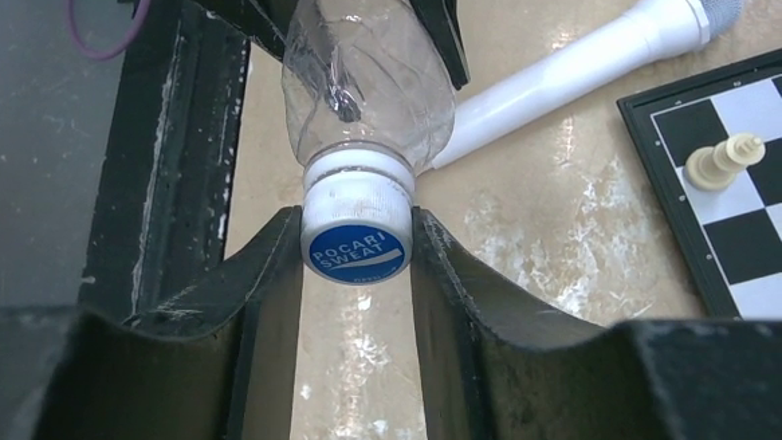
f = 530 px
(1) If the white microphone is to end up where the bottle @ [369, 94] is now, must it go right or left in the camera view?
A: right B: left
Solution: B: left
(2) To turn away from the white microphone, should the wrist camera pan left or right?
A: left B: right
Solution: A: left
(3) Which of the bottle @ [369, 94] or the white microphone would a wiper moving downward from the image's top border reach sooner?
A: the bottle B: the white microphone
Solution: B: the white microphone
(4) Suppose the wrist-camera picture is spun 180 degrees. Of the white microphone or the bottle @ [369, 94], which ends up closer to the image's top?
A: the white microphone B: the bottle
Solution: B: the bottle
